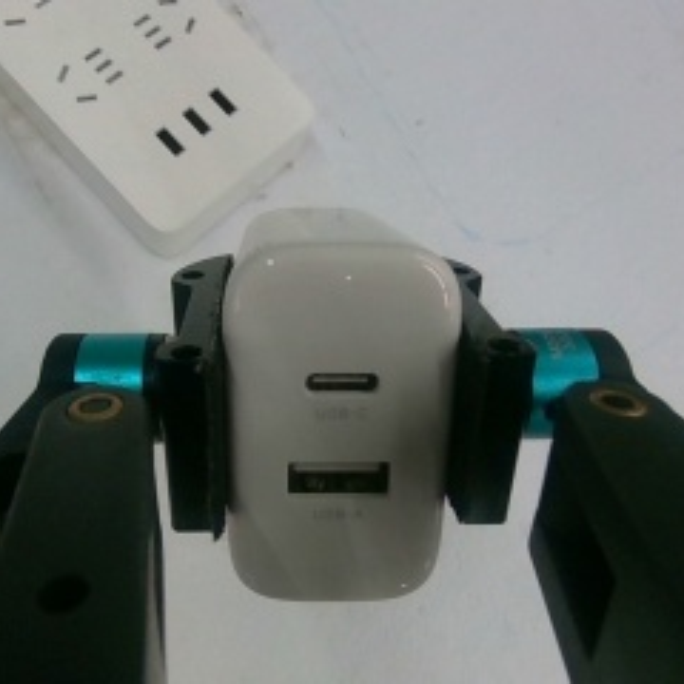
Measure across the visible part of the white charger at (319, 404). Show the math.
Actual size ≈ 3.3 cm
Endpoints: (232, 404), (448, 404)
Apparent size = 448 - 232 = 216 px
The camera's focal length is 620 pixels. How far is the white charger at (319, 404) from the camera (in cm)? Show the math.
Depth = focal length * actual size / apparent size = 620 * 3.3 / 216 = 9.5 cm
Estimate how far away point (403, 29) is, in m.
0.306
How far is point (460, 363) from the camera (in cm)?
9.3
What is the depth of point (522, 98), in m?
0.310
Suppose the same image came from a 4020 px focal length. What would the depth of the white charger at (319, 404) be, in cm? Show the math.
Depth = focal length * actual size / apparent size = 4020 * 3.3 / 216 = 61.4 cm
